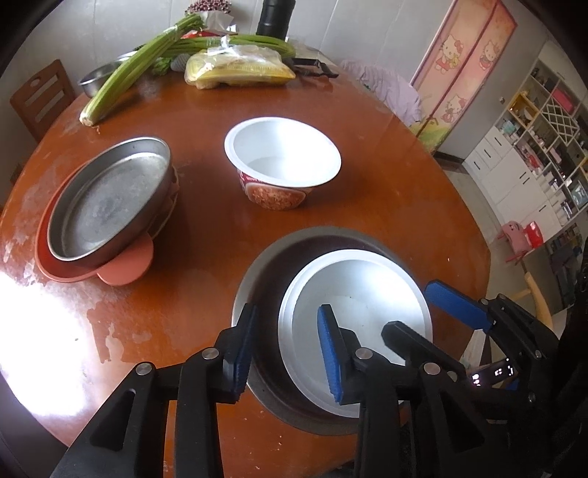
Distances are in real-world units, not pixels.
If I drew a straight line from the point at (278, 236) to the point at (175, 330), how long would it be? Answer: 12.2 cm or so.
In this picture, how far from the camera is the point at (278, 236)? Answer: I'd estimate 20.9 cm.
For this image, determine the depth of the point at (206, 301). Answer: That's 16.6 cm.
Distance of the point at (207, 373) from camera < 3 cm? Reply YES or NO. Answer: NO.
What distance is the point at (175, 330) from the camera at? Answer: 15.0 cm.
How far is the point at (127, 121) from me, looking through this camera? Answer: About 25.3 cm.
